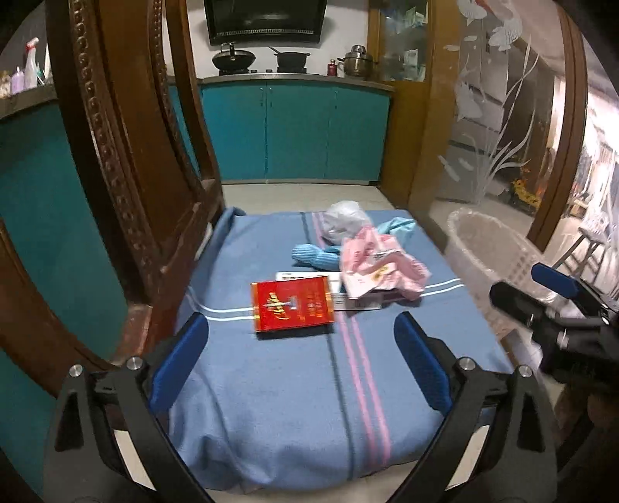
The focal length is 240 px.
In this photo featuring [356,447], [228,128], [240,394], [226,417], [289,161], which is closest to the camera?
[356,447]

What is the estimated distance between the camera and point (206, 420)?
15.2 centimetres

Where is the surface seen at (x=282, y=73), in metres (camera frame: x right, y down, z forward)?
(-0.105, -1.081, 1.165)

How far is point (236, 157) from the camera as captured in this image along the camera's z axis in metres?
1.49

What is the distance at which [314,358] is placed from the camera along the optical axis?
23.2cm

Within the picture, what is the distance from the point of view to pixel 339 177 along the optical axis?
65.23 inches

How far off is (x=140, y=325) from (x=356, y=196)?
1567 millimetres

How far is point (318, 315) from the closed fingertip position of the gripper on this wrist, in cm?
12.7

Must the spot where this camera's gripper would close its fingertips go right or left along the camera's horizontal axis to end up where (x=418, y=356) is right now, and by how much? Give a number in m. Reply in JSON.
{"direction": "right", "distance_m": 0.048}

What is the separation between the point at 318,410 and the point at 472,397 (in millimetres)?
178

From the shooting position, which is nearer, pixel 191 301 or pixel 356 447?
pixel 356 447

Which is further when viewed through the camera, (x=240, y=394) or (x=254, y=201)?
(x=254, y=201)

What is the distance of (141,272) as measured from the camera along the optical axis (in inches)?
6.12

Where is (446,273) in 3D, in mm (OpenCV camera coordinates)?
(241, 40, 335)

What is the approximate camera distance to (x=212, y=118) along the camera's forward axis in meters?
1.29

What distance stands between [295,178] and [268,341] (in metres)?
1.51

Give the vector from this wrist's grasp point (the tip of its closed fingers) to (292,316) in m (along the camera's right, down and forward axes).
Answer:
(-0.008, 0.037, 0.117)

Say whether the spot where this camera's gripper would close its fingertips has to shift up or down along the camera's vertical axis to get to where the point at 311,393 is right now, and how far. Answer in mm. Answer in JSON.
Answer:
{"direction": "down", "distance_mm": 104}

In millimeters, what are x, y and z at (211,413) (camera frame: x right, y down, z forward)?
(-75, 140, 158)

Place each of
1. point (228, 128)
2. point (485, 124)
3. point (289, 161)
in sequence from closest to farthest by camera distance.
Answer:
1. point (485, 124)
2. point (228, 128)
3. point (289, 161)

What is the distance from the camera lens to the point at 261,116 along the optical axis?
133.4 centimetres

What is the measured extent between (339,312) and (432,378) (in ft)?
0.72

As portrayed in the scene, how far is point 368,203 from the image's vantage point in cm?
149.8

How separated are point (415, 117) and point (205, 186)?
4.315 ft

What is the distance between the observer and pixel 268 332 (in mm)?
257

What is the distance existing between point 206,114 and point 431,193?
56.34 inches

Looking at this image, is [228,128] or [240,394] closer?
[240,394]
